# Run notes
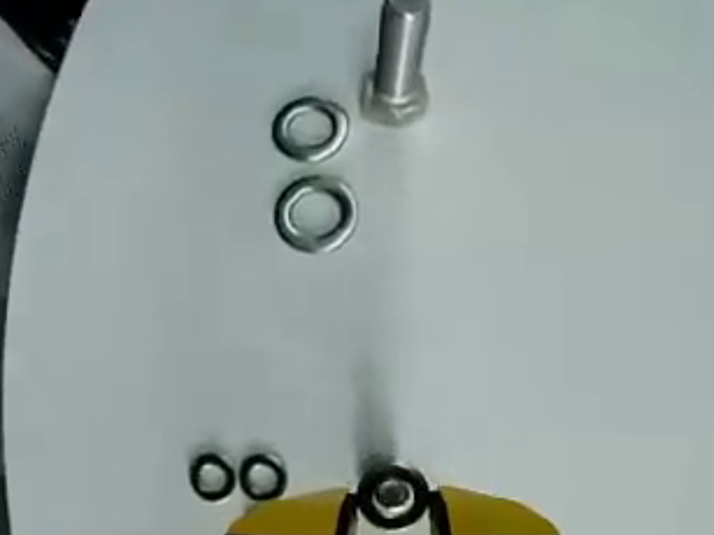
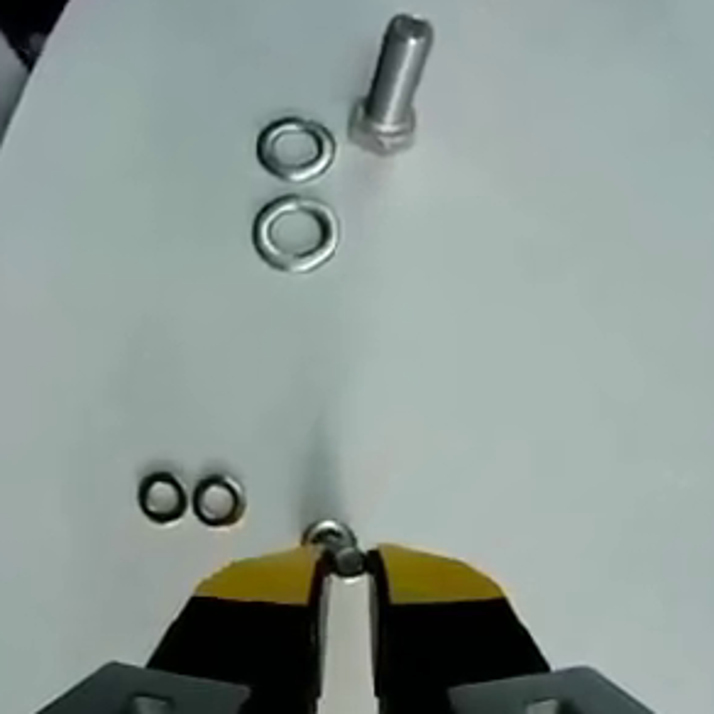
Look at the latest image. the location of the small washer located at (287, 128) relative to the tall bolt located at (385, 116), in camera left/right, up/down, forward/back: 4.4 cm to the left, 0.0 cm down and 1.5 cm forward
